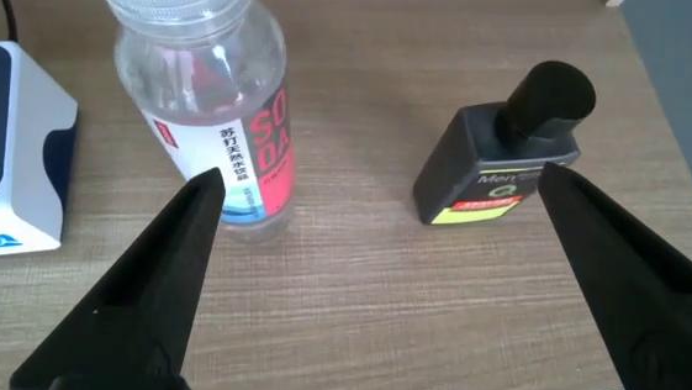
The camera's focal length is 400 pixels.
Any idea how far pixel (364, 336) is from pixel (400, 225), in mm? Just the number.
80
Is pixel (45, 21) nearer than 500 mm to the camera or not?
yes
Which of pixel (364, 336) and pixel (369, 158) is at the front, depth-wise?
pixel (364, 336)
